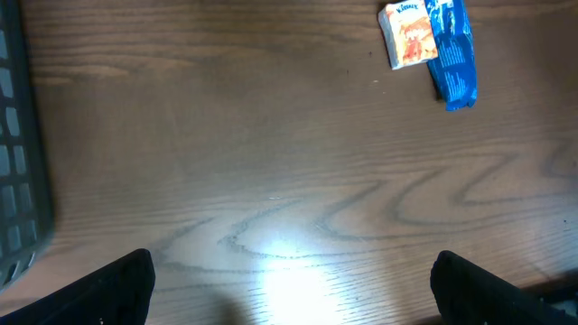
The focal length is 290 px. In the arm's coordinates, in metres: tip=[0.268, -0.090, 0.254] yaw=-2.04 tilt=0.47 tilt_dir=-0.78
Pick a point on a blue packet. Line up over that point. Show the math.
Blue packet: at (452, 68)
Where the gripper would land: (257, 188)
Offset right in the image ~ 0.234 m
Offset up in the image ~ 0.148 m
Image right, in the arm's axes = (cos(yaw), sin(yaw)) = (cos(-2.04), sin(-2.04)) = (-0.452, -0.892)
Image up, in the arm's axes = (-sin(yaw), cos(yaw)) = (0.892, -0.452)
Move = offset right * image right + offset up * image up = 0.234 * (-0.452, -0.892) + 0.148 * (0.892, -0.452) = (0.026, -0.276) m
New position = tip + move = (0.268, -0.090) + (0.026, -0.276) = (0.294, -0.366) m
Length of the move = sqrt(0.026**2 + (-0.276)**2) = 0.277 m
Lined up before the move (within 0.02 m)? 0.277 >= 0.02, so no
